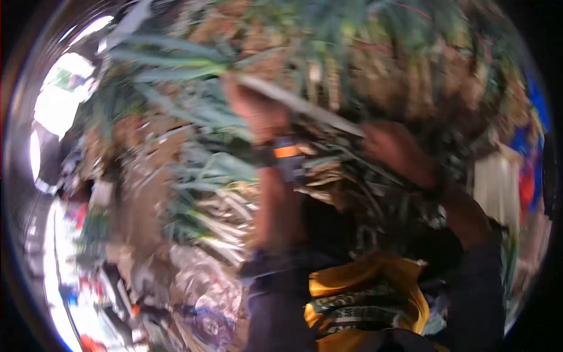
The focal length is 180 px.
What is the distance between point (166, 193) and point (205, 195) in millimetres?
349

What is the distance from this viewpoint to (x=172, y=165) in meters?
1.01

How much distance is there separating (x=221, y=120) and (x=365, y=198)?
73.3 cm

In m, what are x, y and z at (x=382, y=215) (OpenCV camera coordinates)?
(0.393, 0.162, 0.621)

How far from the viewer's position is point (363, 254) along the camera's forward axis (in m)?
0.69

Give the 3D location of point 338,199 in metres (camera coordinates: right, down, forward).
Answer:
(0.241, 0.107, 0.749)

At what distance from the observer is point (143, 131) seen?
3.827ft

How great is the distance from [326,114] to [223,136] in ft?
1.93

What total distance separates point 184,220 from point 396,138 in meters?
1.07

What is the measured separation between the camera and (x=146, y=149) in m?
1.15

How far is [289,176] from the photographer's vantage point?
0.28 metres

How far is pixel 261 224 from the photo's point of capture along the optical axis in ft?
0.98

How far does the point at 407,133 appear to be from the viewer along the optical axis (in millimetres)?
261

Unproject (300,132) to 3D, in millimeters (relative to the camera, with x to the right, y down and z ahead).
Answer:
(77, -178, 763)

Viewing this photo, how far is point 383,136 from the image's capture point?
0.28 meters

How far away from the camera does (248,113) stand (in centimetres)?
28.0
